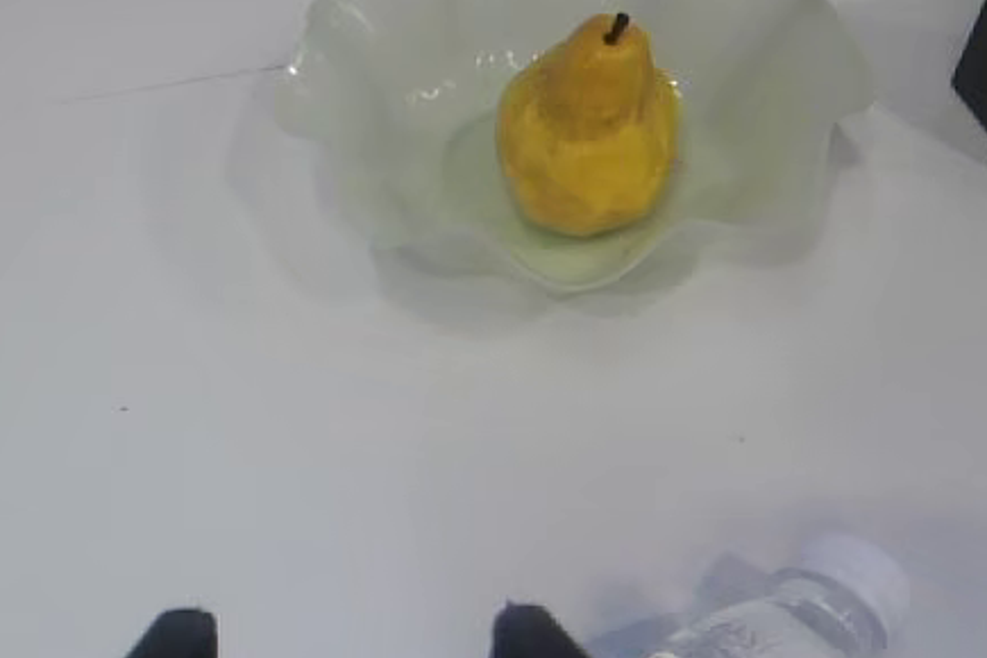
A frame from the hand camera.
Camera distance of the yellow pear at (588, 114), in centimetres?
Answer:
Approximately 39.3 centimetres.
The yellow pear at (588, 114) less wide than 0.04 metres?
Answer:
No.
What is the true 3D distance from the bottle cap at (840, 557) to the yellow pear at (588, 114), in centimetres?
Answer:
Approximately 17.3 centimetres.
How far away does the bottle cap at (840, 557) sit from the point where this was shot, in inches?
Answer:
Approximately 12.2 inches.
